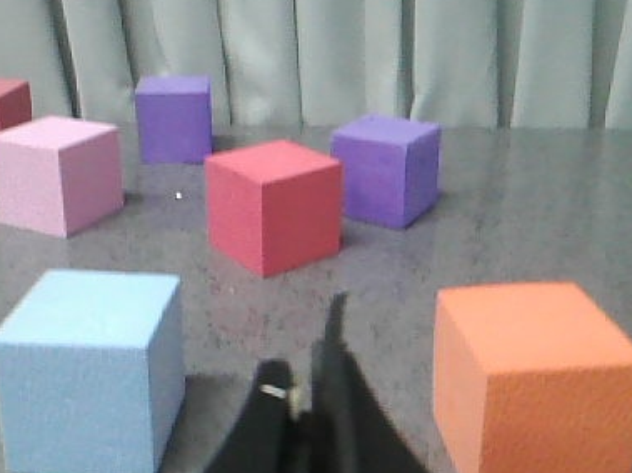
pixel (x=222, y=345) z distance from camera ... 416 millimeters
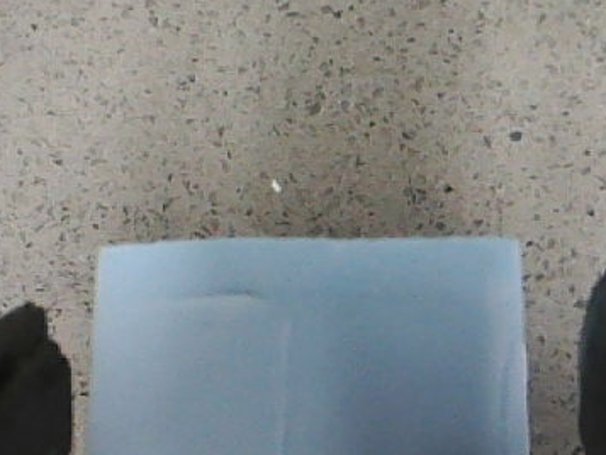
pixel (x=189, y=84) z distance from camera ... 248 millimeters
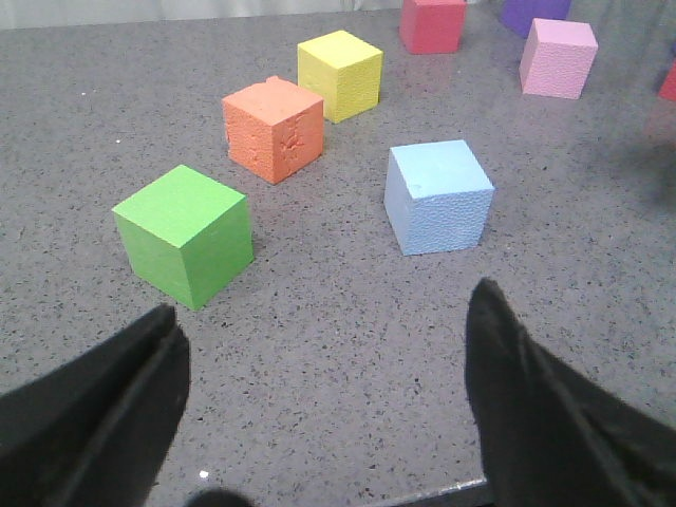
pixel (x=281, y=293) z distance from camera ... 362 millimeters
